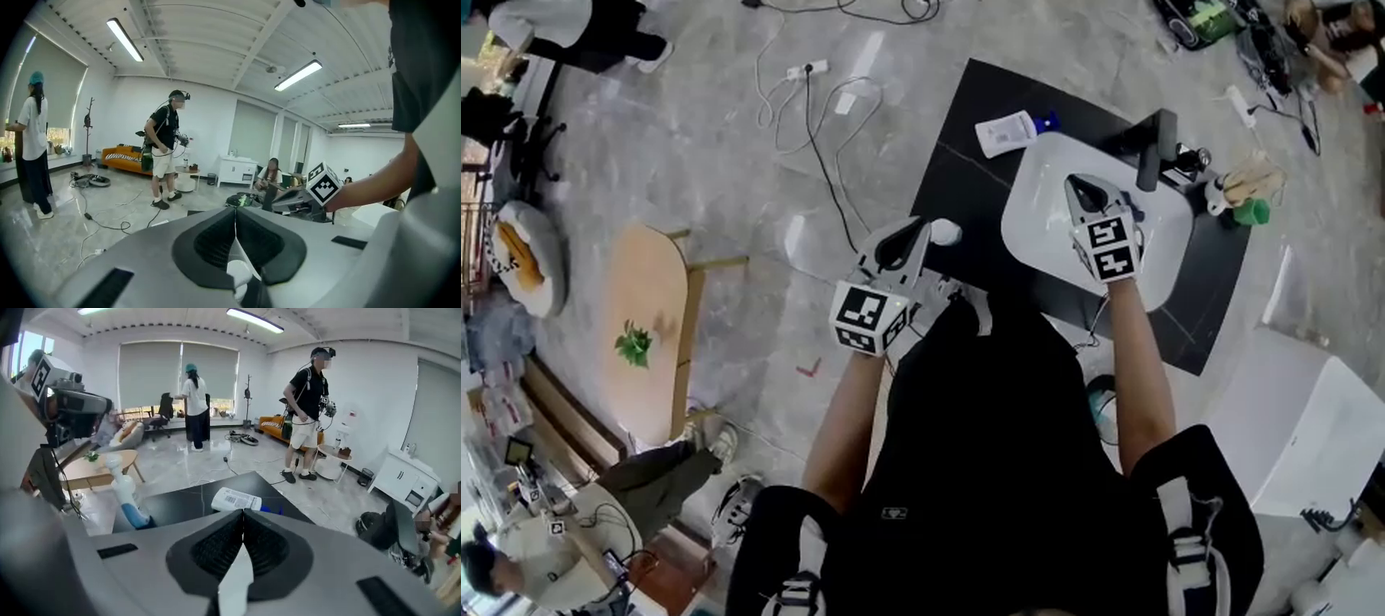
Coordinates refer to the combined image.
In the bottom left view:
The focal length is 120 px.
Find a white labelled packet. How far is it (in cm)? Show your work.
Position in the image: (236, 500)
Edges: (213, 496), (260, 509)
Span in pixels = √((260 - 213)² + (509 - 496)²) = 49 px
True span ≈ 11.9 cm
Distance from the camera = focal length × true span / span in pixels = 120 × 11.9 / 49 = 29.1 cm
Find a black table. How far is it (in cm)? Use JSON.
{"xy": [183, 498], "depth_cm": 31.5}
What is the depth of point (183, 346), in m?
2.46
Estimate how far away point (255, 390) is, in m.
3.83
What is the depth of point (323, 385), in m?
1.21
